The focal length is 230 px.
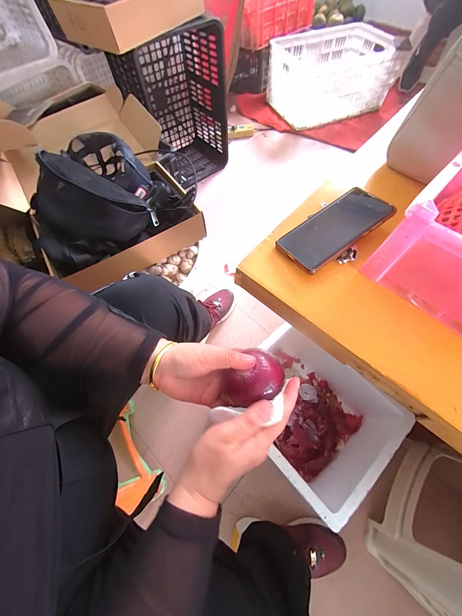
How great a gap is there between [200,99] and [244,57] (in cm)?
70.9

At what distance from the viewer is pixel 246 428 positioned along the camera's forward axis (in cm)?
23.2

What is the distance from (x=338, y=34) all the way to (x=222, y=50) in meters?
0.951

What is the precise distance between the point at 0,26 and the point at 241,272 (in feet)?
3.947

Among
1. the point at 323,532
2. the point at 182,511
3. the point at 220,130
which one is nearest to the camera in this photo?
the point at 182,511

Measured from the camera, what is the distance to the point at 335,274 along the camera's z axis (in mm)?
319

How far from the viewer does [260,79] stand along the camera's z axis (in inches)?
53.07

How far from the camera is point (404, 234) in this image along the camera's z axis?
0.244m

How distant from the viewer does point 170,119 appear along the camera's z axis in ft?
3.445

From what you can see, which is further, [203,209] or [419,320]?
[203,209]

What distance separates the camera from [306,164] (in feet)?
3.928

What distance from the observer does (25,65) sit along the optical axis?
702mm

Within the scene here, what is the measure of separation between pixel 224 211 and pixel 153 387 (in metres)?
1.000

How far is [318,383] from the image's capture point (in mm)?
673

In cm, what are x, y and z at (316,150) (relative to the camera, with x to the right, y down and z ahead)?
(44.7, -82.6, 120.8)

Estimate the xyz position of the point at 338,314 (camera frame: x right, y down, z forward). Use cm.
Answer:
(13.9, 0.8, 29.6)

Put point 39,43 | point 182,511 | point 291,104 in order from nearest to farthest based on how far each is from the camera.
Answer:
point 182,511 < point 39,43 < point 291,104

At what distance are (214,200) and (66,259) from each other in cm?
78.4

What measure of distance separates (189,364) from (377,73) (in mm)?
1726

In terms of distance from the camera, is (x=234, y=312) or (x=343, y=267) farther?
(x=234, y=312)

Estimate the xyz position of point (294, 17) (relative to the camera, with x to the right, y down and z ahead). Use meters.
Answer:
(0.336, -1.543, 1.224)

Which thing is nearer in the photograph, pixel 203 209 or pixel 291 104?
pixel 203 209

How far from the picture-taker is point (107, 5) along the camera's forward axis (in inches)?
22.68
